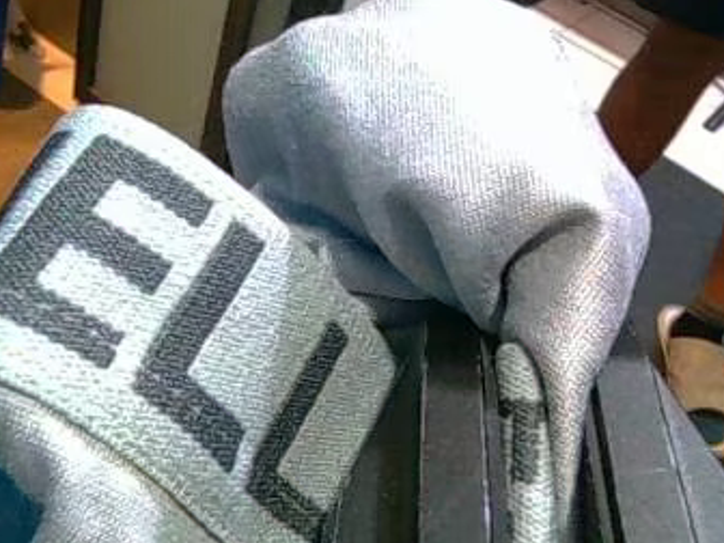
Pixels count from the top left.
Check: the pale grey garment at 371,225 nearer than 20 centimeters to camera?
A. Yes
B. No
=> A
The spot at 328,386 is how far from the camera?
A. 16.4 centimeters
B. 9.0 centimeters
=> B
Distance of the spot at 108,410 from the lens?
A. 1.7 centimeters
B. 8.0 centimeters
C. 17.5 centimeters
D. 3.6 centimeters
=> B
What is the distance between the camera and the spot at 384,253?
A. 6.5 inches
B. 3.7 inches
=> B
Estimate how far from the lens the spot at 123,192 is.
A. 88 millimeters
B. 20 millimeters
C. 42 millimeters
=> A
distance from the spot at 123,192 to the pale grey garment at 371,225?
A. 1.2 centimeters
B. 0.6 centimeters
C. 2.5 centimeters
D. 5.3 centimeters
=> C
